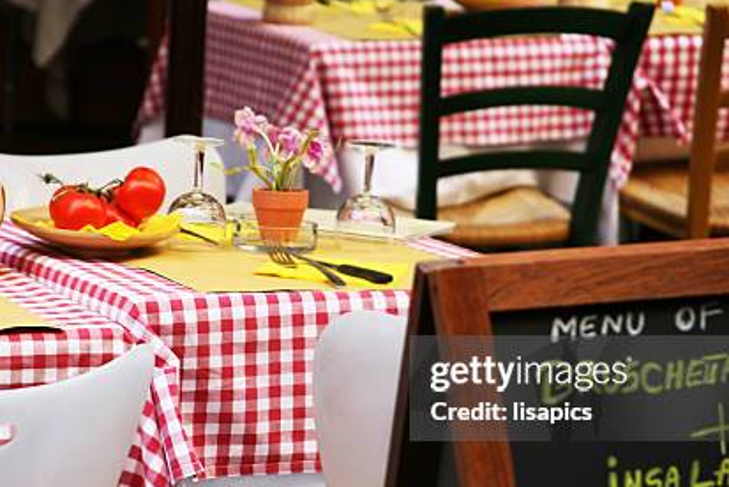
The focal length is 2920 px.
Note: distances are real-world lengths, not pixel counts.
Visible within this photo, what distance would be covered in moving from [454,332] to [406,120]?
15.0 feet

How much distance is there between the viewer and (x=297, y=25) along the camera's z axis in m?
7.01

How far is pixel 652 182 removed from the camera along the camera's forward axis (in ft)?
23.4

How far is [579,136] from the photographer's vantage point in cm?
693

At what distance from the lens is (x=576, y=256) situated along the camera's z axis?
2.12 metres

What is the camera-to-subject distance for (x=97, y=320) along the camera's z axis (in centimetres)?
343

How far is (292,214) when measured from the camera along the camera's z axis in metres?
4.11

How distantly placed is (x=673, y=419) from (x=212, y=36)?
5251 mm

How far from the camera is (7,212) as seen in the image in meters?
4.58

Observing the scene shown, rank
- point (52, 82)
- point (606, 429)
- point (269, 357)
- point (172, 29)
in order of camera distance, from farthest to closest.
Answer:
point (52, 82), point (172, 29), point (269, 357), point (606, 429)

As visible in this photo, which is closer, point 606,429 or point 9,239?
point 606,429

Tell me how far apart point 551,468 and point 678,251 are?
0.19m

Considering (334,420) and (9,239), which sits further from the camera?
(9,239)

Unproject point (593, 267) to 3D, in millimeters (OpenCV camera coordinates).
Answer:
(168, 17, 2139)

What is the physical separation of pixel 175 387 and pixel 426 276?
1.48m

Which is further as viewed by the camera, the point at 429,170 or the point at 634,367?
the point at 429,170

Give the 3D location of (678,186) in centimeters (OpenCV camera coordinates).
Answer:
(76, -14, 709)

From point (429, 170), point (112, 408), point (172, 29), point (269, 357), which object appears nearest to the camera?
point (112, 408)

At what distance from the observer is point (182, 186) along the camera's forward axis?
488cm

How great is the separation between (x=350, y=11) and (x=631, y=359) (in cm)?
531

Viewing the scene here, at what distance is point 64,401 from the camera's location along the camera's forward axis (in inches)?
108

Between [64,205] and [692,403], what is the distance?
1.82m

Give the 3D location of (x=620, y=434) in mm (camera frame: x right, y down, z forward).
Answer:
(195, 146, 2230)
